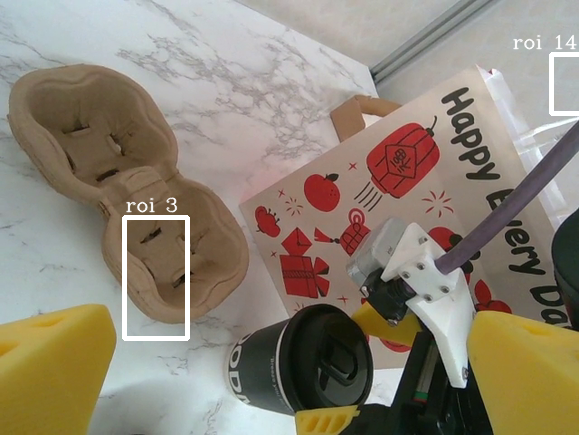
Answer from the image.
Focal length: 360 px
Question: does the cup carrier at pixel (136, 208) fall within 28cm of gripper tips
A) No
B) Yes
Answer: B) Yes

